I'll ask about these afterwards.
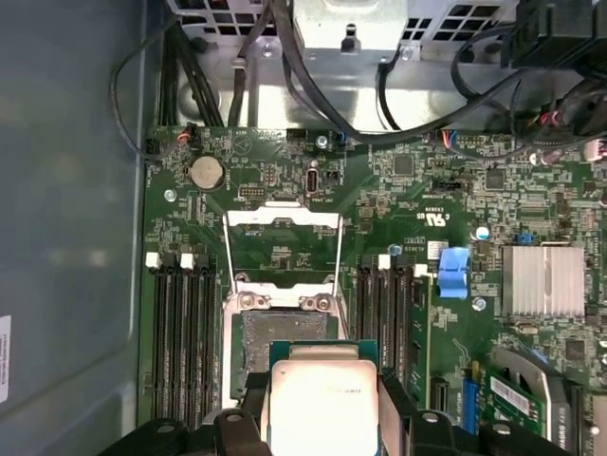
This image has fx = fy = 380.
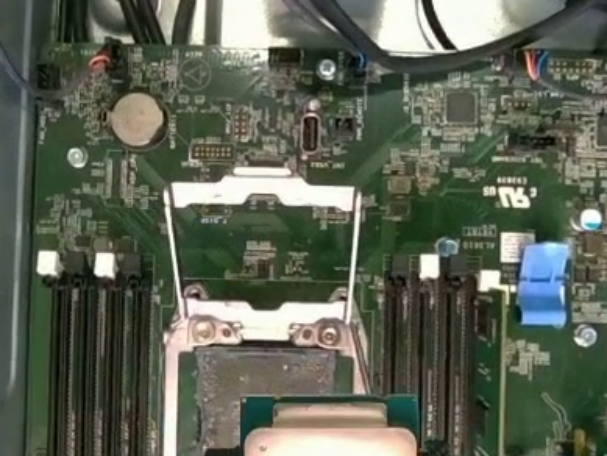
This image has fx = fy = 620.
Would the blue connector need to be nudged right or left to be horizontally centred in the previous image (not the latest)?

left

